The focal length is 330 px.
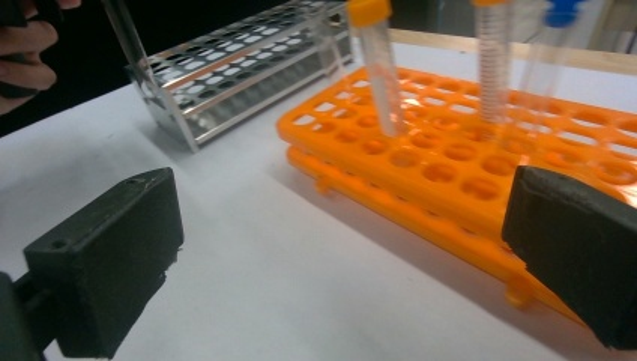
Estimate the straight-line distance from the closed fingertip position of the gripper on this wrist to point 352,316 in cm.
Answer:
9.3

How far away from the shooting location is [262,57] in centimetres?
36.1

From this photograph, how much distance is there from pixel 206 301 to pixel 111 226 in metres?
0.152

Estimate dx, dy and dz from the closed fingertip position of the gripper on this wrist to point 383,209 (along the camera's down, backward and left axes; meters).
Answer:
(0.012, -0.094, -0.033)

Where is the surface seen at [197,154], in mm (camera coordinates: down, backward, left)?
(-26, -326, 120)

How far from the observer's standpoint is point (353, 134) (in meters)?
0.223

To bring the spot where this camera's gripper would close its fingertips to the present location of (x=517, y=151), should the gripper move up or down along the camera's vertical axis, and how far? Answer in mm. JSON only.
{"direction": "up", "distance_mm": 23}

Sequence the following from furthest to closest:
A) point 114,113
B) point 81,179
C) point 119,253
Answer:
point 114,113 > point 81,179 > point 119,253

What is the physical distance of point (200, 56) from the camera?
0.325 meters

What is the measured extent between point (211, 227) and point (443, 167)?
16.9 centimetres

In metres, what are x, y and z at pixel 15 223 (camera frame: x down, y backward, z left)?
(0.038, -0.289, 0.269)

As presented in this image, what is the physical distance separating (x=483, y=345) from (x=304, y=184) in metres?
0.161

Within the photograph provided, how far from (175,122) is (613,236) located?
32.3 centimetres

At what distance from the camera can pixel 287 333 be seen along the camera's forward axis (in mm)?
175

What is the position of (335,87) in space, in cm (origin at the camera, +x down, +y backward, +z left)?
(-7.8, -27.7, -1.5)

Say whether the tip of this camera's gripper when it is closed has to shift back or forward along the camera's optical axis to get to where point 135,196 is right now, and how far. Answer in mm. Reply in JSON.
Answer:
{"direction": "back", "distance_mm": 41}

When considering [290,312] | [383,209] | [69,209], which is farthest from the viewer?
[69,209]

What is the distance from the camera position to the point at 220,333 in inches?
7.15

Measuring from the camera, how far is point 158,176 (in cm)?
8.0

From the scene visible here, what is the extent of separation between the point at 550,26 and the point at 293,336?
19.6cm

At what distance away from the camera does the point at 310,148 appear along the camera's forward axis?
0.748 feet

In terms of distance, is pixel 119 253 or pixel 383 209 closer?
pixel 119 253

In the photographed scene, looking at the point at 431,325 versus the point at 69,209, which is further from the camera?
the point at 69,209

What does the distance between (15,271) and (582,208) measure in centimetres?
33.8

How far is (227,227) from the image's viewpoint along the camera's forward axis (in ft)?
0.796

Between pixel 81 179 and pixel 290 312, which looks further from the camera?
pixel 81 179

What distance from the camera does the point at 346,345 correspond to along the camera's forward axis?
0.166 m
